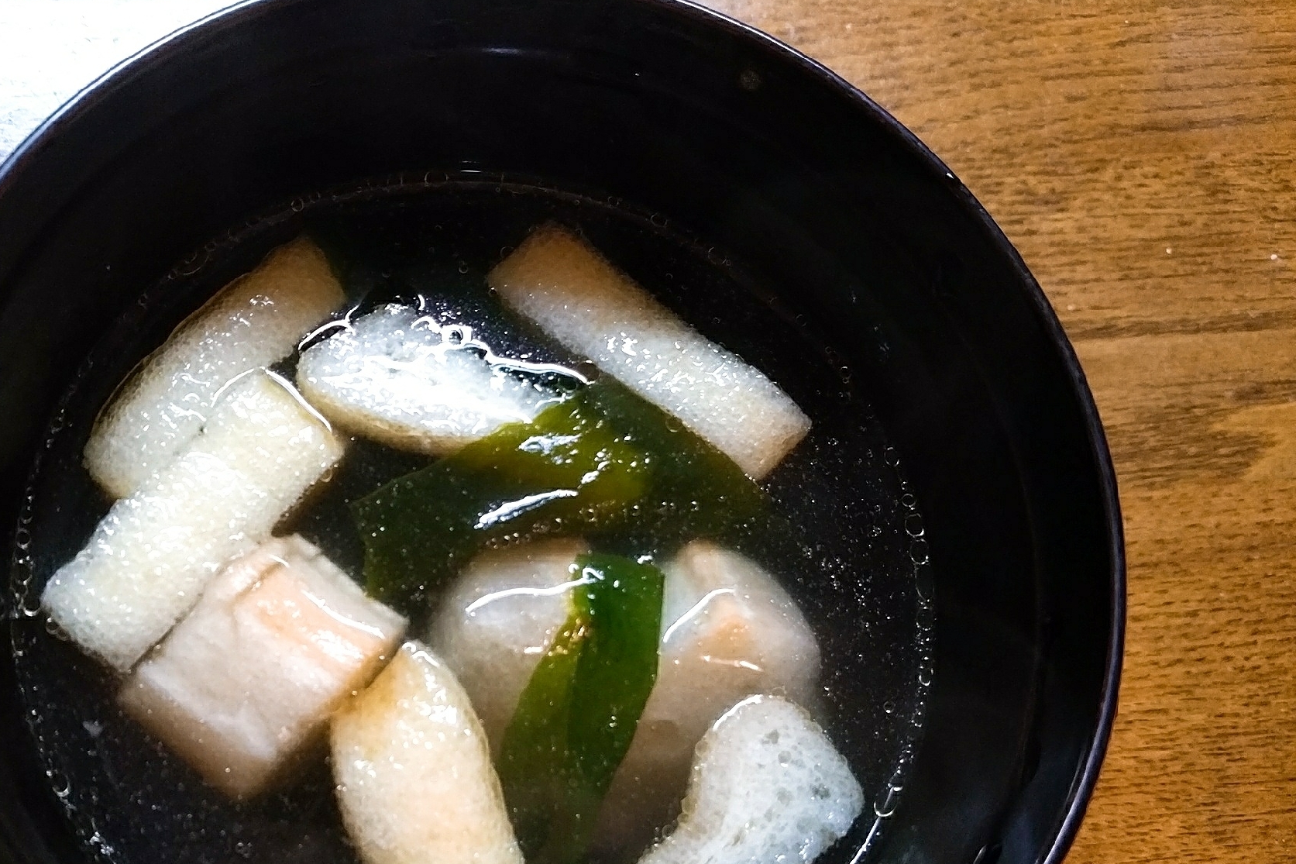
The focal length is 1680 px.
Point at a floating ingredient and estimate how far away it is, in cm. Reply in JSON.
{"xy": [553, 490], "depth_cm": 17.7}
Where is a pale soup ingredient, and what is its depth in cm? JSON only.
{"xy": [438, 850], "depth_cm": 16.3}
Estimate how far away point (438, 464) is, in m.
0.176
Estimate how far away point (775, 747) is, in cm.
17.3
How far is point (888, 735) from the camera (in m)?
0.181
